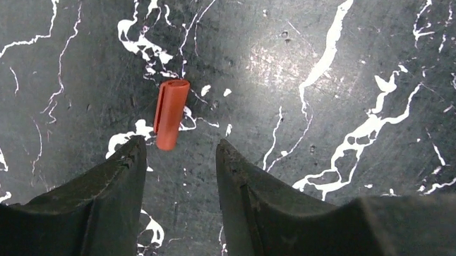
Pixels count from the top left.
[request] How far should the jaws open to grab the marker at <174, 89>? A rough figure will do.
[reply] 15 mm
